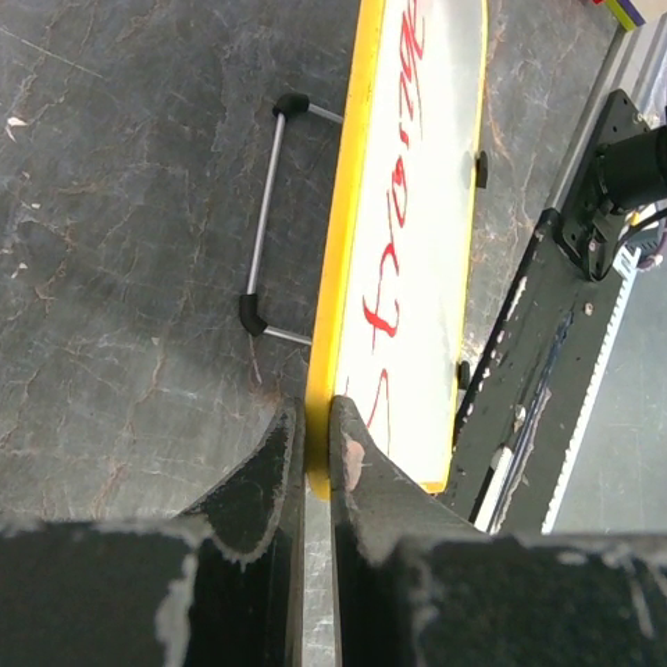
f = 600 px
Operator: Please say distance from gripper finger tip until the yellow strip at (363,68).
Robot: 9.0 centimetres.
